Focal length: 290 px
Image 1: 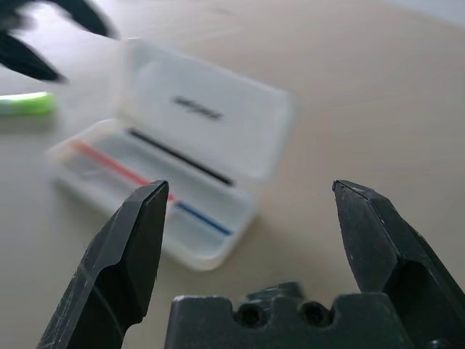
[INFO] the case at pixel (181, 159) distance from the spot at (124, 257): 0.231m.
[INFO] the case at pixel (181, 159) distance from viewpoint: 0.305m.
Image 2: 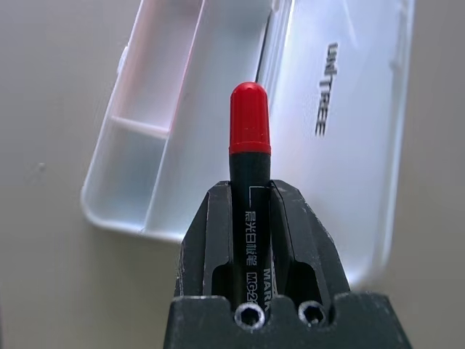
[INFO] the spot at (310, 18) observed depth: 0.173m.
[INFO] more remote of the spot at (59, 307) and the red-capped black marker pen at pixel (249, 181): The spot at (59, 307).
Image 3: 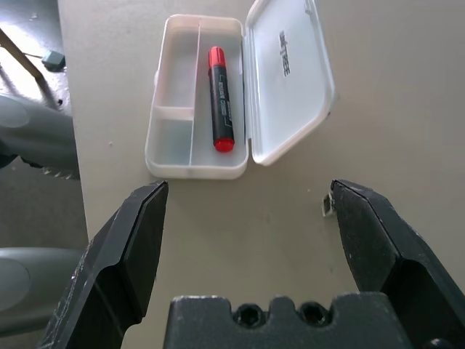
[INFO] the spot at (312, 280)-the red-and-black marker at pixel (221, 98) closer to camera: The spot at (312, 280).
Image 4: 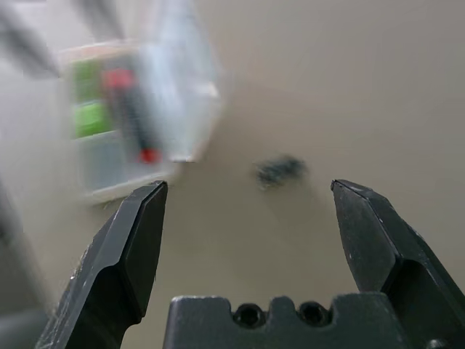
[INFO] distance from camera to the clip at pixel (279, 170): 0.257m.
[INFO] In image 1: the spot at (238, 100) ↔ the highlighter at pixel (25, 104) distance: 0.265m.
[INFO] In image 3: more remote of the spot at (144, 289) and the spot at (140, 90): The spot at (140, 90).
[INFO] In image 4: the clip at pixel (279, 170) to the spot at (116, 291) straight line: 0.196m.
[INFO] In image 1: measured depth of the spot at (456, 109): 0.420m.
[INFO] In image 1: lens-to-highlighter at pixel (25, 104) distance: 0.338m.
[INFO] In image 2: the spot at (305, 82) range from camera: 0.165m.
